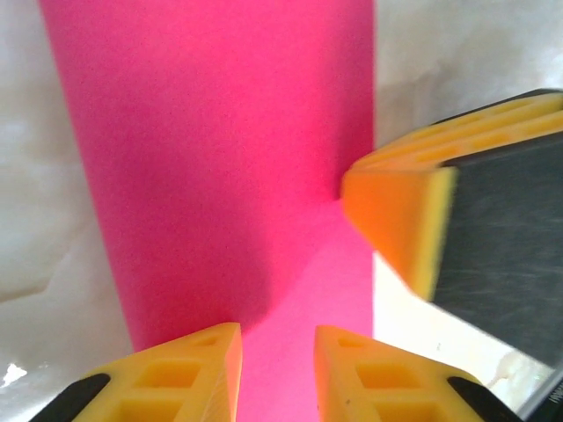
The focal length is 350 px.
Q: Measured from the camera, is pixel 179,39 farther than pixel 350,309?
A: no
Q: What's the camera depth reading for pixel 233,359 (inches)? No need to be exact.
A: about 3 inches
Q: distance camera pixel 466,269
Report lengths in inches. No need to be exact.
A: about 3 inches
